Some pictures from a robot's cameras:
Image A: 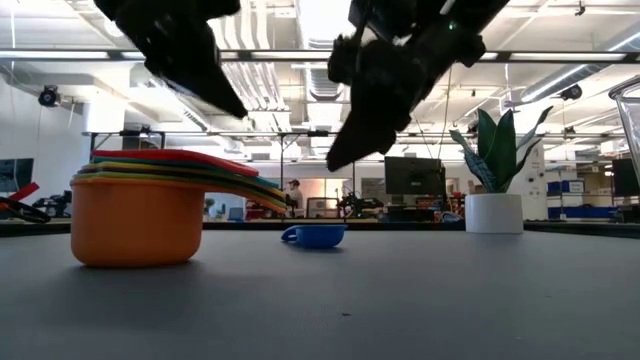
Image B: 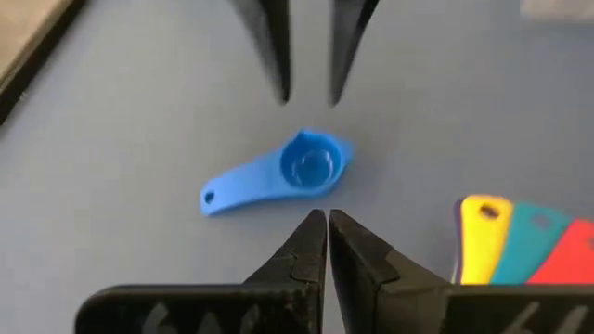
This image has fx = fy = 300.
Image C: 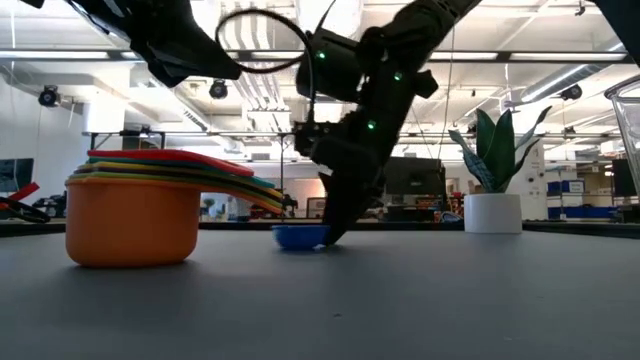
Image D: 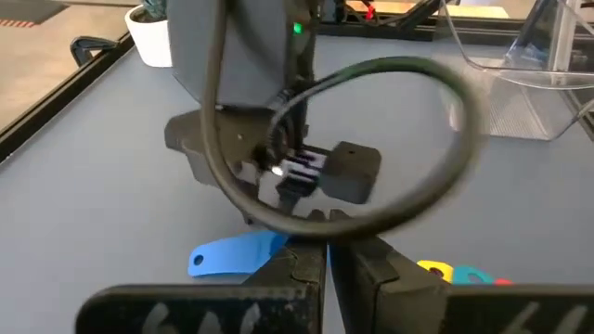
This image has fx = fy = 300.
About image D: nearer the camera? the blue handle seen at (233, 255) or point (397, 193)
The blue handle seen at (233, 255).
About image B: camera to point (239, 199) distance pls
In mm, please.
241 millimetres.
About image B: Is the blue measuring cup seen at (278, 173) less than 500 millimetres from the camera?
Yes.
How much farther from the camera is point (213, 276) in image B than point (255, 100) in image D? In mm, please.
79 millimetres.
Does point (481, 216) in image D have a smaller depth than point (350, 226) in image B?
No.
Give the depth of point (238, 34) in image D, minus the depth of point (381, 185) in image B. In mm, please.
-103 millimetres.
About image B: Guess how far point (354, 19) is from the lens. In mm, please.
142 millimetres.
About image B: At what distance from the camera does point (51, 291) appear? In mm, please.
250 millimetres.
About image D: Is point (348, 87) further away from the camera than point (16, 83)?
No.
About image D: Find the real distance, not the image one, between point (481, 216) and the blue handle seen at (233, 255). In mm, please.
248 millimetres.
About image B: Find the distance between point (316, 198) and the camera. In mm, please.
241 millimetres.
